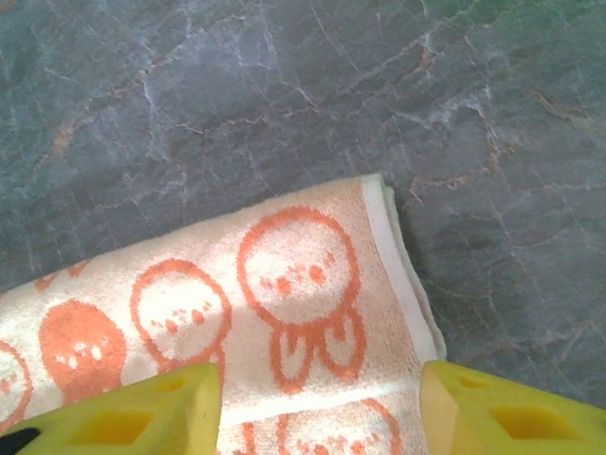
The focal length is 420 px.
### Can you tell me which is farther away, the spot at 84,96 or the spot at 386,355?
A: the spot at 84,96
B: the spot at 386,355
A

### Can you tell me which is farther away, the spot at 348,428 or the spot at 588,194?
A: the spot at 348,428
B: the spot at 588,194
A

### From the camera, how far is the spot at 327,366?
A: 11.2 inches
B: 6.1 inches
B

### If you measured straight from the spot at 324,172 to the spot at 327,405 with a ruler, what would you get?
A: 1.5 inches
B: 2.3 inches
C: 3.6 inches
C

